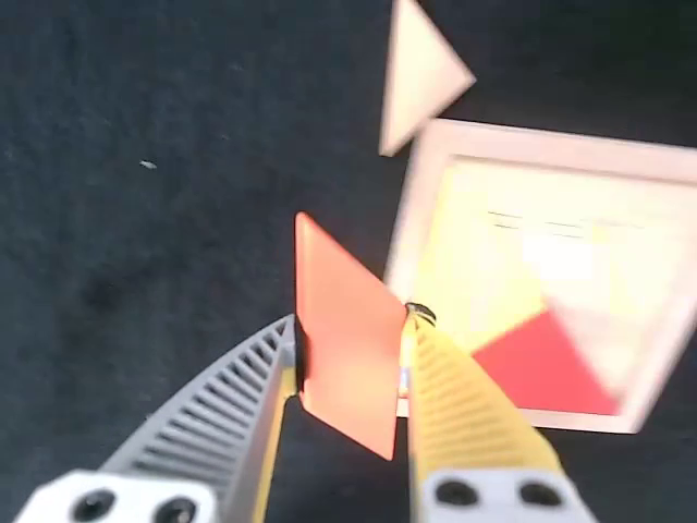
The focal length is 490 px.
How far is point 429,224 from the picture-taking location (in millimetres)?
174

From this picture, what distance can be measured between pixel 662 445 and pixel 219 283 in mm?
204

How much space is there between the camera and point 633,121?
6.25 inches

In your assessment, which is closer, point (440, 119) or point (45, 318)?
point (440, 119)

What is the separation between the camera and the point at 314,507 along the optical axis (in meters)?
0.23

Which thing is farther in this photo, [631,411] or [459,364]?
[631,411]

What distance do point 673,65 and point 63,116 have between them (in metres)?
0.19

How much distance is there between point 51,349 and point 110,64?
11.3cm

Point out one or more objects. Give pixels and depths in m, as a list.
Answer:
- red triangle (539, 365): 0.196 m
- square wooden tray (436, 141): 0.162 m
- pale triangle (419, 71): 0.154 m
- yellow triangle (492, 306): 0.186 m

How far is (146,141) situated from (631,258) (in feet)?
0.56

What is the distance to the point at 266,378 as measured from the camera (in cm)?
10.4

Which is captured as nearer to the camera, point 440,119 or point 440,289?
point 440,119

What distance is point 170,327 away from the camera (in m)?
0.19

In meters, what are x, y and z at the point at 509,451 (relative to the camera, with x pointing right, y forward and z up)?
(0.029, 0.084, -0.033)

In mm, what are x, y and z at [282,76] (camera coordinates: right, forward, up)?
(-17, 152, 55)

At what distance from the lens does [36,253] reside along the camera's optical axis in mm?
178

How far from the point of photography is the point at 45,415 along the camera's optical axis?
0.21 m

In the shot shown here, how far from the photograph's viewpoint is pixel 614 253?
0.18 m
